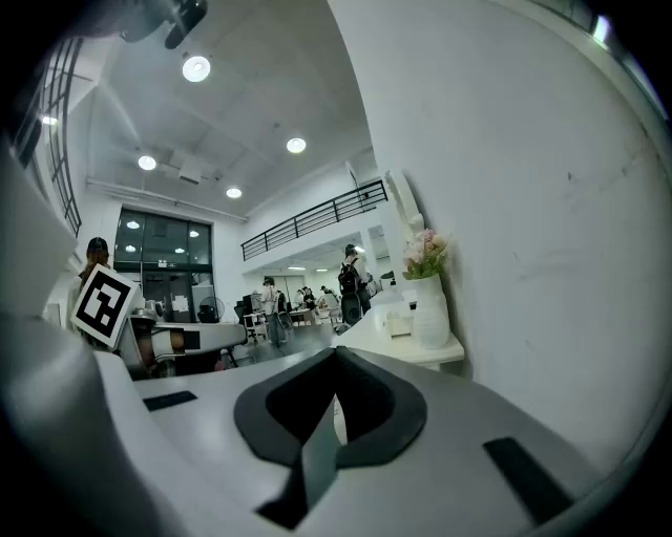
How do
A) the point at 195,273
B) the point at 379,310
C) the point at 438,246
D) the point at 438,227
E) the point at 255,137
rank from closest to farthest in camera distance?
the point at 438,246 → the point at 438,227 → the point at 379,310 → the point at 255,137 → the point at 195,273

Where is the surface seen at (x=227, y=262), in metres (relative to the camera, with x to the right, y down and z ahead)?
(-4.059, -0.216, 5.157)

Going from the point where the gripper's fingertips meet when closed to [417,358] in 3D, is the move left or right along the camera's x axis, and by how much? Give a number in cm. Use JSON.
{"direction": "right", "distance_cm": 21.8}

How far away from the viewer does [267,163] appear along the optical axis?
411.1cm

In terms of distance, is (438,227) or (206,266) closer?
(438,227)

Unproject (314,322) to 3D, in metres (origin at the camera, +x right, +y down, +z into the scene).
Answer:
(-0.705, 1.655, 4.677)

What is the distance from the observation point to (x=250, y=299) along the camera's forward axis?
3671mm

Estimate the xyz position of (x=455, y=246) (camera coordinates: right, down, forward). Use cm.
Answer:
(30.6, -5.6, 35.6)

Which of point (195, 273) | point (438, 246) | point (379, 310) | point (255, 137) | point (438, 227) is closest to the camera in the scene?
point (438, 246)

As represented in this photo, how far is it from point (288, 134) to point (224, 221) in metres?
4.02

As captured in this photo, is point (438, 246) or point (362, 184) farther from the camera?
point (362, 184)

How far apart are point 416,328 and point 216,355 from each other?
474mm

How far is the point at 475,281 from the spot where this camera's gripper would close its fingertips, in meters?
0.35

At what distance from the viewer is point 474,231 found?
0.790 feet

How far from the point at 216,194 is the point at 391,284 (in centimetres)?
629.3

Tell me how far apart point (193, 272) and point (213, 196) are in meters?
2.74

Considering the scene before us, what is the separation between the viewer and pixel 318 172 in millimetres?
4591

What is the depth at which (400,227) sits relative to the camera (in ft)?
5.88

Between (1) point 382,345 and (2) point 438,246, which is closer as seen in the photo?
(2) point 438,246

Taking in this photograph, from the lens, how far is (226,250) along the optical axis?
5207 millimetres

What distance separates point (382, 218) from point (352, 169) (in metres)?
3.41

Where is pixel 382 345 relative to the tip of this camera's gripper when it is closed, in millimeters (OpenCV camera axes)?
(161, 210, 392)

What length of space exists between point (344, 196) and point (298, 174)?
1795 mm

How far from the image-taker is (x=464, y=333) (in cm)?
36.1

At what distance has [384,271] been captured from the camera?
4241 millimetres

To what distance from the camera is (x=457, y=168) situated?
0.23 m

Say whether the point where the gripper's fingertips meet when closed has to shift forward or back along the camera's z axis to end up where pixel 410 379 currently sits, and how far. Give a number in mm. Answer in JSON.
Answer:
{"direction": "back", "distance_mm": 43}
